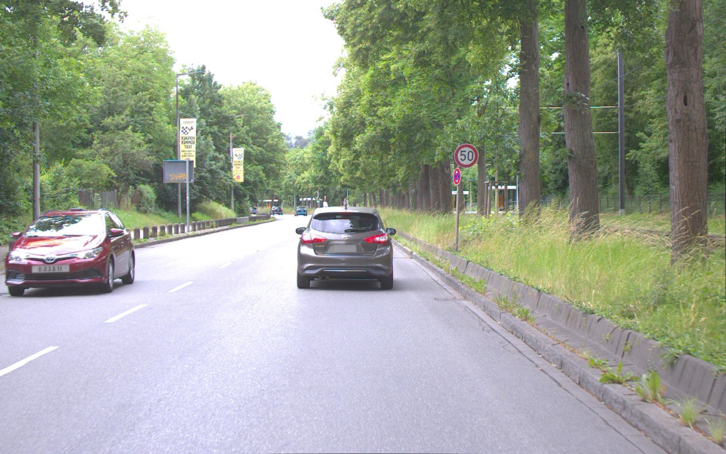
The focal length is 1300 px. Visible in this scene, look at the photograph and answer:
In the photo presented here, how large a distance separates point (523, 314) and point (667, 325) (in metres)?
5.16

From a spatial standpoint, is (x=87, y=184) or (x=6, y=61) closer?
(x=6, y=61)

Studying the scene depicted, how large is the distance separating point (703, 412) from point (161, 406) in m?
4.03

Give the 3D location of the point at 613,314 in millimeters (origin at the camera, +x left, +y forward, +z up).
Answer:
(-2630, 13499, -959)

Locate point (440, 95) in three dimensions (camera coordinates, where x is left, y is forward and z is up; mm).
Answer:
(-2939, 47758, 4661)

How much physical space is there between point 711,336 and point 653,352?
0.57 metres

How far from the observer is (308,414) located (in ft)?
31.3

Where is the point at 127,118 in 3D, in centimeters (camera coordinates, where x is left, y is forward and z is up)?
(1433, 7948, 633)

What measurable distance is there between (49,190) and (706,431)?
4581 cm

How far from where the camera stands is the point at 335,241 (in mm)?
22704

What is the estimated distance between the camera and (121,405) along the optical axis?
32.4ft

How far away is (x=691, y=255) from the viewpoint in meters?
17.8

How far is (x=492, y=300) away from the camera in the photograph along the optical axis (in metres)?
19.3

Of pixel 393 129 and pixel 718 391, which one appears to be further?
pixel 393 129

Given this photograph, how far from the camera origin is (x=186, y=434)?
8.72m

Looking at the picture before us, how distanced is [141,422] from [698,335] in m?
4.96

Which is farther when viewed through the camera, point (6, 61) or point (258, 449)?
point (6, 61)

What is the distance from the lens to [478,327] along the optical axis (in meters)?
16.7

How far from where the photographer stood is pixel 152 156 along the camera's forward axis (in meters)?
79.8

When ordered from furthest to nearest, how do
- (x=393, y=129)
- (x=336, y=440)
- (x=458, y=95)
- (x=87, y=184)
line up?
(x=87, y=184)
(x=393, y=129)
(x=458, y=95)
(x=336, y=440)

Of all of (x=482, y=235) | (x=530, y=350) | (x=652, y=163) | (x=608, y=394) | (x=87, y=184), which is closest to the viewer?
(x=608, y=394)

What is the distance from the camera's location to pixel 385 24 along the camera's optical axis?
34179 mm

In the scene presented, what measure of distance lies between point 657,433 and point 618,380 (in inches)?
66.8
